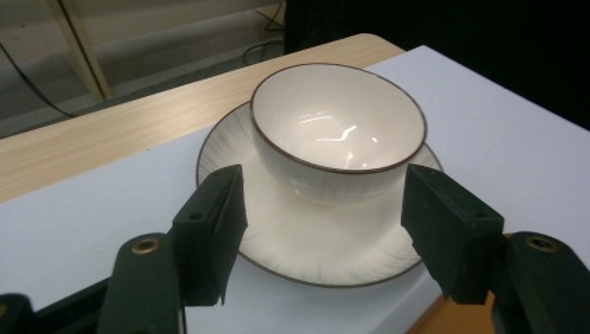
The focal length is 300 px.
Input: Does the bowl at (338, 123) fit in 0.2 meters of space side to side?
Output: Yes.
